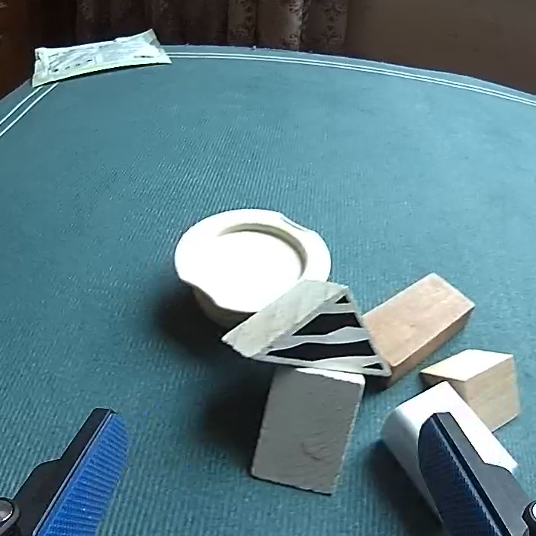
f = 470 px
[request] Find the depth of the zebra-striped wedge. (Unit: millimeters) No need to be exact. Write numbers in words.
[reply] one hundred fifty-one millimetres
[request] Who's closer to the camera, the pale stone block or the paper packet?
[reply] the pale stone block
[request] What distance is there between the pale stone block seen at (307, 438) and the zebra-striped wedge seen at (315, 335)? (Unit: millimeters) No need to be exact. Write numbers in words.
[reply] thirty-four millimetres
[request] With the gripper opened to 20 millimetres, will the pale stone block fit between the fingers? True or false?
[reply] false
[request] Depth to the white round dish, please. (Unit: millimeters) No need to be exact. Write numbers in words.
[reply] two hundred two millimetres
